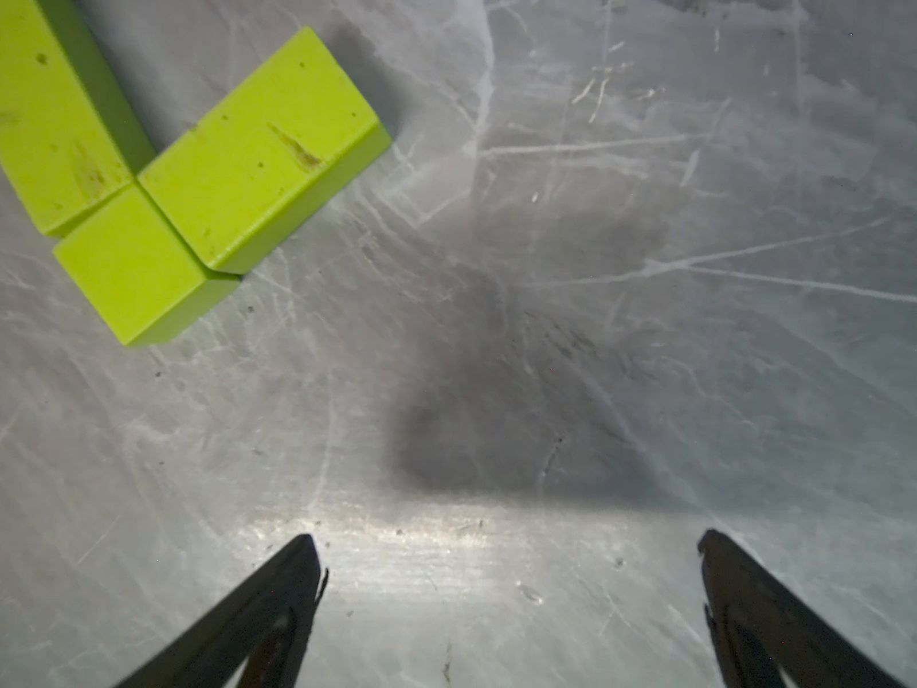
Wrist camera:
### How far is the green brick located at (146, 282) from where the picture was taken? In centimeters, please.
10.7 centimeters from the camera.

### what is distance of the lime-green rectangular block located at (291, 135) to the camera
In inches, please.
Estimated at 4.1 inches.

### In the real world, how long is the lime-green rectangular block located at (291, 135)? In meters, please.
Around 0.061 meters long.

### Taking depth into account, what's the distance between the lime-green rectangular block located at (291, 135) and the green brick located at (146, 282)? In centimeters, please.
About 5.6 centimeters.

